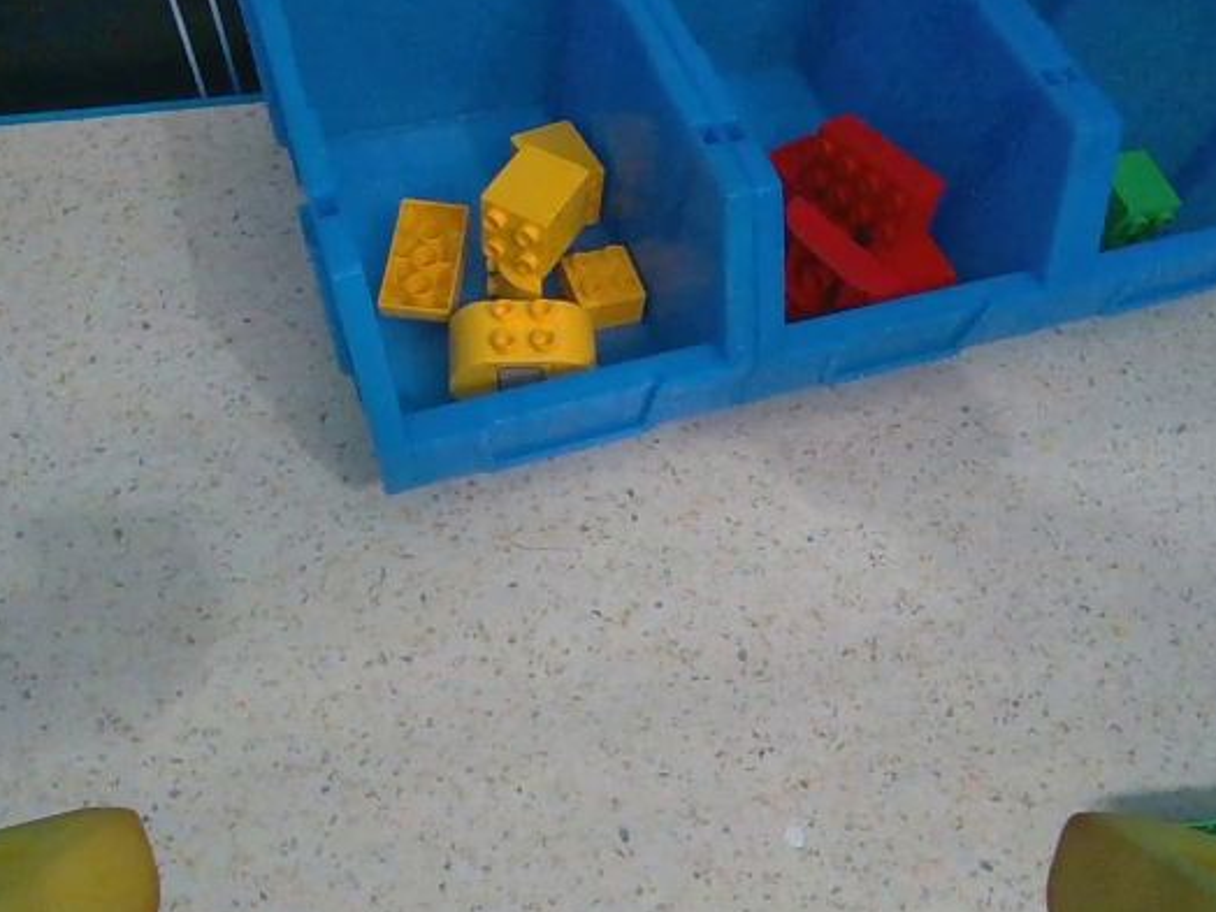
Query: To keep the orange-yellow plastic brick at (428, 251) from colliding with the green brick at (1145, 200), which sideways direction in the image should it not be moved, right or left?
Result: right
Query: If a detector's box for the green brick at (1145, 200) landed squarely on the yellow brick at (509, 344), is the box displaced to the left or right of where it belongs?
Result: left
